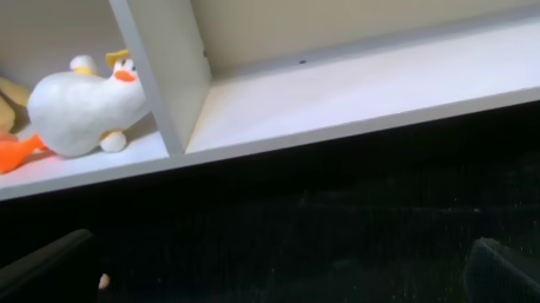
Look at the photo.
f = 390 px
If you scatter-plot the objects' pixel coordinates on matplotlib's default y-up axes without inverting them, which of the white divider near column 144, row 24 or the white duck plush near column 86, row 111 is plotted lower?
the white divider
If your eyes travel up the frame, which of the white divider near column 144, row 24 or the white duck plush near column 86, row 111 is the final one they meet?
the white divider
